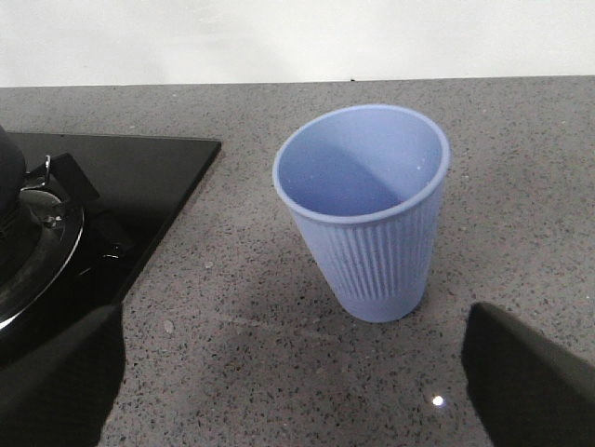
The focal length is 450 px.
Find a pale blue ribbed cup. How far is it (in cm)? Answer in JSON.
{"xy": [358, 176], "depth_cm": 25.4}
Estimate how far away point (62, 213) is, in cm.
38.8
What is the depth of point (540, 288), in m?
0.27
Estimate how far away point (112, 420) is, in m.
0.27
